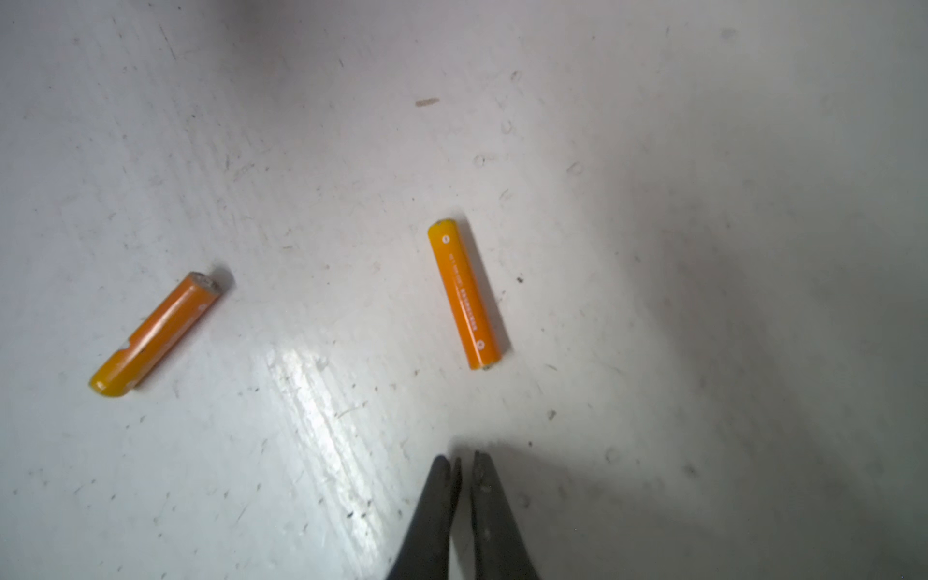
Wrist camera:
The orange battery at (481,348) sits 96 mm from the camera.
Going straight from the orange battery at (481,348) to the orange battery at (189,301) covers 93 mm.
